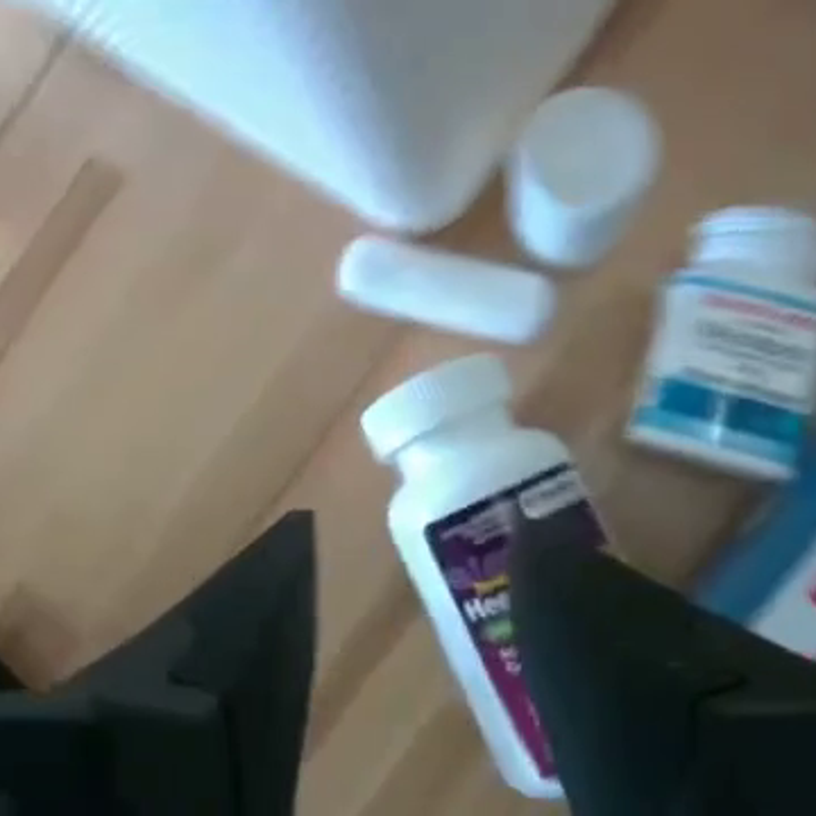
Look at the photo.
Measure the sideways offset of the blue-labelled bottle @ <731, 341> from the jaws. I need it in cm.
right 11.0
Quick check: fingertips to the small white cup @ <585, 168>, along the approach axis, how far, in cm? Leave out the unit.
12.8
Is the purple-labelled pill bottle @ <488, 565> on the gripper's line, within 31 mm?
no
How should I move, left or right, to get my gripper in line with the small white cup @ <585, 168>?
right
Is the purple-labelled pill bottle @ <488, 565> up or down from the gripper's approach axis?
down
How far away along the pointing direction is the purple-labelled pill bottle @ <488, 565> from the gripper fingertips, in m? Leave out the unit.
0.089
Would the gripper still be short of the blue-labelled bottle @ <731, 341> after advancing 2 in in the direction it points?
yes
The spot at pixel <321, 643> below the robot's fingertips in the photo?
yes
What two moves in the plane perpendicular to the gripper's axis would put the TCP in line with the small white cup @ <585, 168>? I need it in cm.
right 5.9 and up 5.0
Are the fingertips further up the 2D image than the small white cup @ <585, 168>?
no
